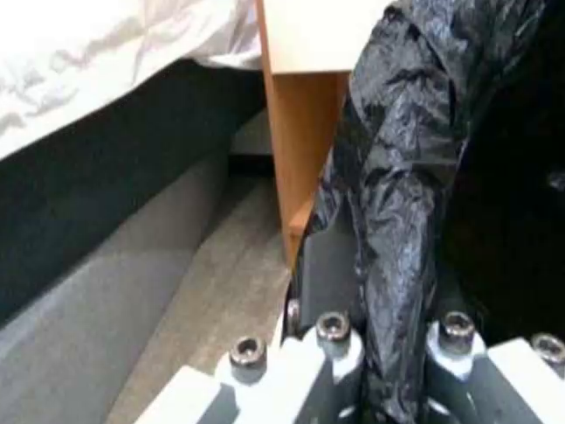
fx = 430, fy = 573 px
The point at x=283, y=89 to the point at x=377, y=241, how far? (in cm) Roughly is fine. 67 centimeters.
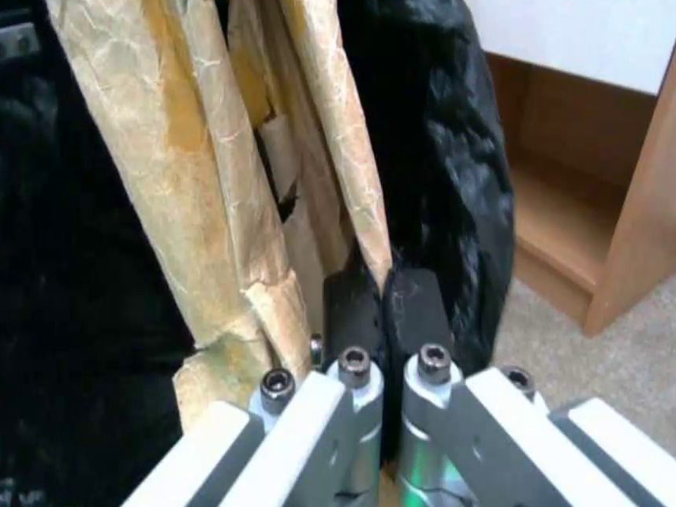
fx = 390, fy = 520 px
The point at x=590, y=333 to the point at x=338, y=207, how far? (in cm) Roughly is fine. 63 centimeters.
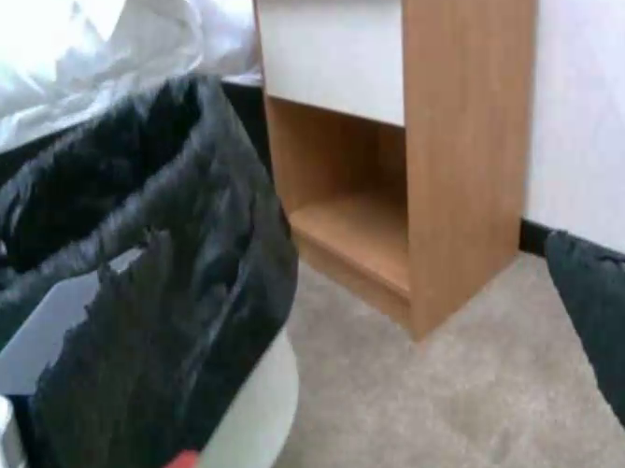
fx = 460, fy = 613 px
The point at x=433, y=413 to the point at x=587, y=25, how far? (in cm) Roughly is fine. 53 centimeters.
